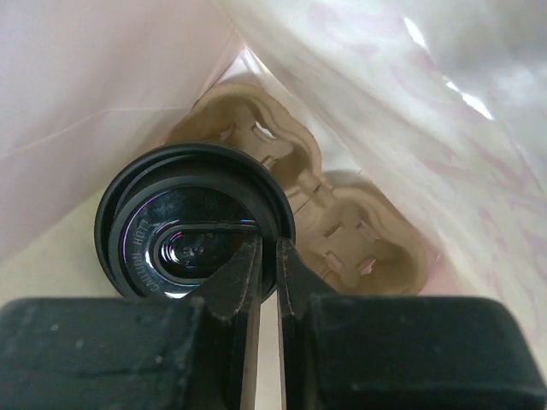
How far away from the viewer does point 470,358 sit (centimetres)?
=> The estimated depth of point 470,358 from the camera is 3.0 cm.
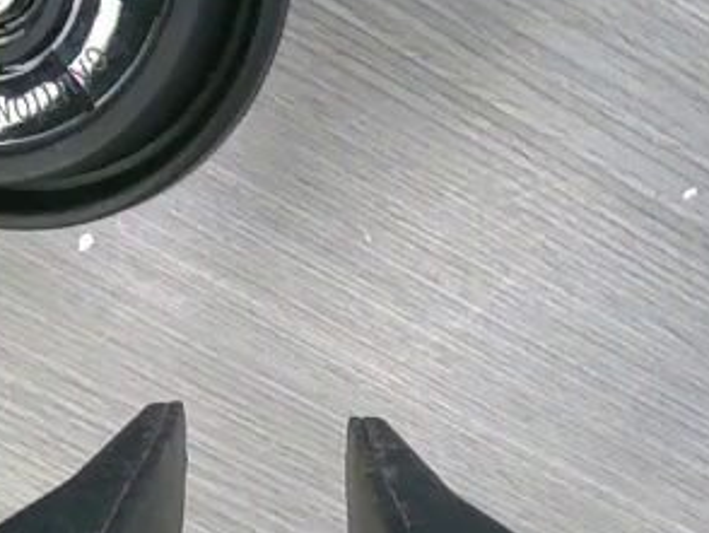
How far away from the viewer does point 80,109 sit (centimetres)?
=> The estimated depth of point 80,109 from the camera is 14.0 cm.
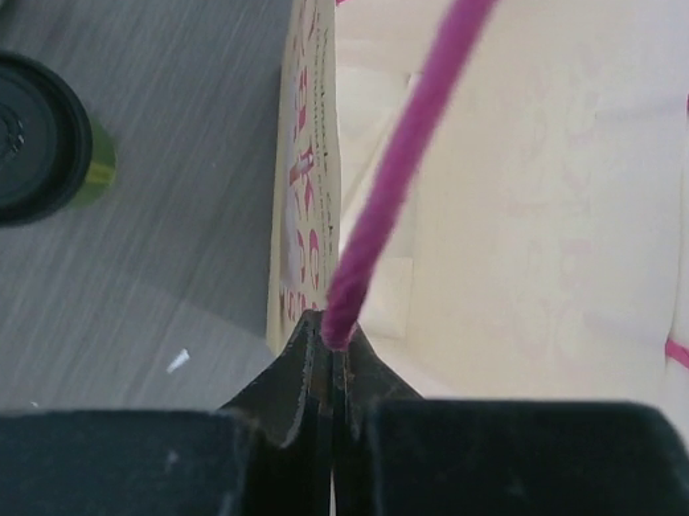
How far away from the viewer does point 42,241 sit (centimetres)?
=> The estimated depth of point 42,241 from the camera is 36.8 cm.
